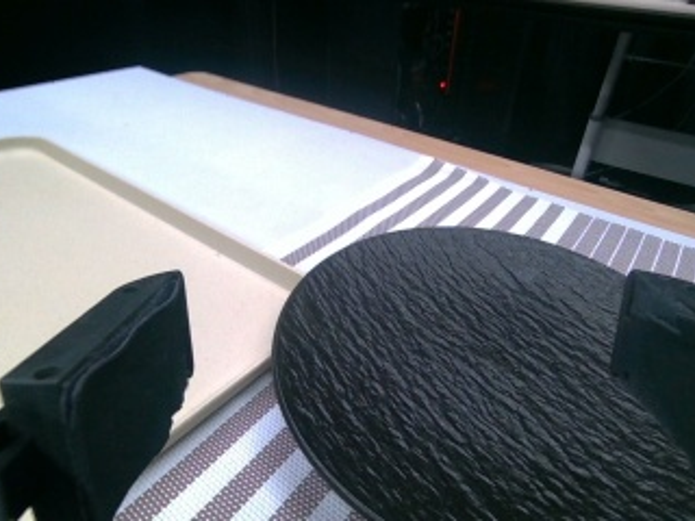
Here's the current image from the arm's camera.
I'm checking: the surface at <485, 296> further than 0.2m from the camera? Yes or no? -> yes
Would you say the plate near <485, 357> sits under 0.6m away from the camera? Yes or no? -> yes
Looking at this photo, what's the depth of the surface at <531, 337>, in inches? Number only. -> 9.6
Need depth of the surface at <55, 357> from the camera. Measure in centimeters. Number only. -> 6.3
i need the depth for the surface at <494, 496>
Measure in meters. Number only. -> 0.170
